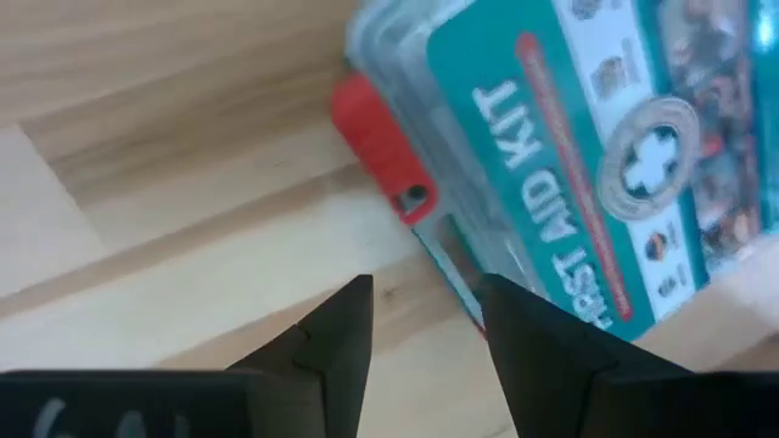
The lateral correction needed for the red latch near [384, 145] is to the left.
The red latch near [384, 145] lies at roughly four inches from the camera.
